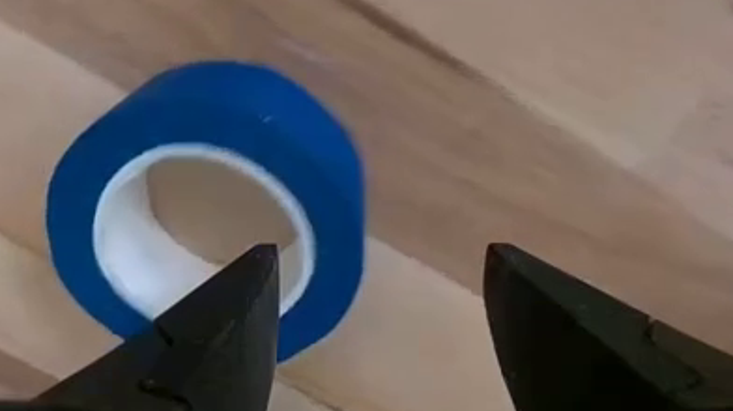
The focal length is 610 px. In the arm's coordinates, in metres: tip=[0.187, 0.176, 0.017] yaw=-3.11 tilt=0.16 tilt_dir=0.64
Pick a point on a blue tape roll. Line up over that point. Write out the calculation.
Blue tape roll: at (206, 208)
Going straight down, the gripper lands at: (398, 165)
Offset right in the picture ≈ -0.046 m
Offset up in the picture ≈ -0.012 m
Picture right, in the arm's axes = (cos(yaw), sin(yaw)) = (cos(-3.11), sin(-3.11)) = (-1.000, -0.032)
Picture up, in the arm's axes = (-sin(yaw), cos(yaw)) = (0.032, -1.000)
Move = offset right × picture right + offset up × picture up = -0.046 × (-1.000, -0.032) + (-0.012) × (0.032, -1.000) = (0.046, 0.013) m
Target = tip + move = (0.187, 0.176) + (0.046, 0.013) = (0.233, 0.189) m
Length of the move = √(0.046² + 0.013²) = 0.048 m
Lined up to begin with (within 0.02 m)? 0.048 ≥ 0.02, so no
